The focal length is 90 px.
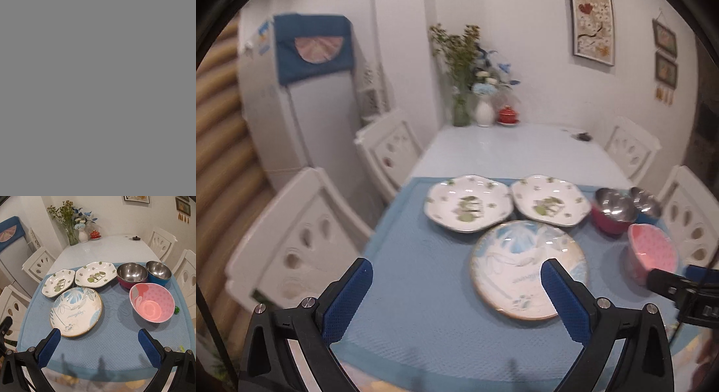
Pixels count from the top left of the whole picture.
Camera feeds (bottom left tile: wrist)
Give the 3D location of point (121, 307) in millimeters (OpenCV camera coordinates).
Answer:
(78, 43, 303)

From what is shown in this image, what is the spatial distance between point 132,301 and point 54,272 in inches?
21.28

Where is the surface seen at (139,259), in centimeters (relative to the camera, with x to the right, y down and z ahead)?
(23.8, -20.8, 48.2)

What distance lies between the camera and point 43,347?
0.206ft

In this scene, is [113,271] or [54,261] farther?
[54,261]

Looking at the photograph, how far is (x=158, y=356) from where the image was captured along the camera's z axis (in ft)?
0.171

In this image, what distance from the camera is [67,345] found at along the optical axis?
0.250 meters

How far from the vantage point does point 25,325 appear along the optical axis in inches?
12.83

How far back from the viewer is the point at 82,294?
36.2cm

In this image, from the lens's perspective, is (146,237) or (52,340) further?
(146,237)

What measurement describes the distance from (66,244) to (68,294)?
2.587 feet

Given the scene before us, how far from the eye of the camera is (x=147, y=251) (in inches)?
21.32

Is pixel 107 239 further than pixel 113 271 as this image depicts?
Yes

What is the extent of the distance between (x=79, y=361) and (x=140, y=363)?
6.75 inches

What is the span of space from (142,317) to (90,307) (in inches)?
7.07

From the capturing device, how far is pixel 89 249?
0.684m

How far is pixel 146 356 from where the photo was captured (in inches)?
7.28
